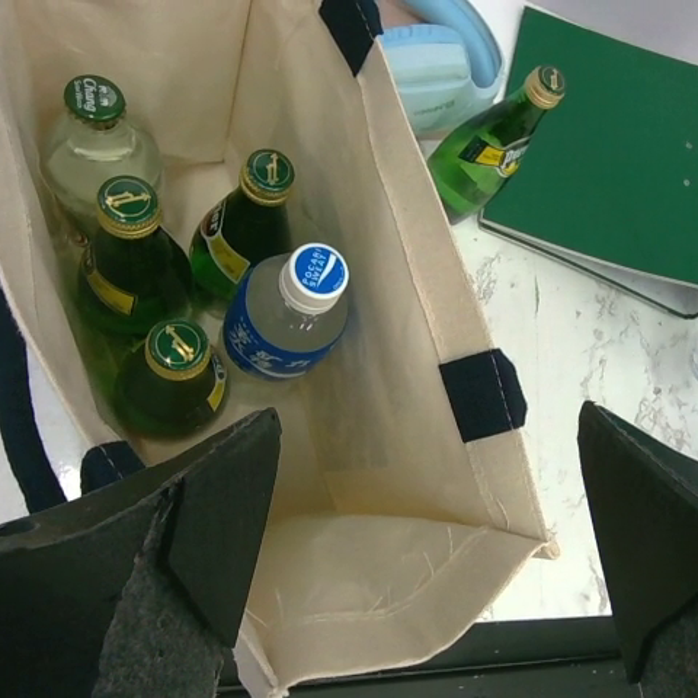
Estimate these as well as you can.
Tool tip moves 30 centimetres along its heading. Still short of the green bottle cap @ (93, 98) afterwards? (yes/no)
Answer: no
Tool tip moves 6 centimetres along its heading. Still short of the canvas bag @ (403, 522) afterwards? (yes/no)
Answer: no
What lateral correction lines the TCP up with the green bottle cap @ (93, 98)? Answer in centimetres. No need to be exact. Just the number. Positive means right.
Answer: -17
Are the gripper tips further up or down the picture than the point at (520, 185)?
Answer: down
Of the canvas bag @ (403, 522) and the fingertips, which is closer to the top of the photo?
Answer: the fingertips
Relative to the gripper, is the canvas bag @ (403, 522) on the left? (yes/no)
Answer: yes
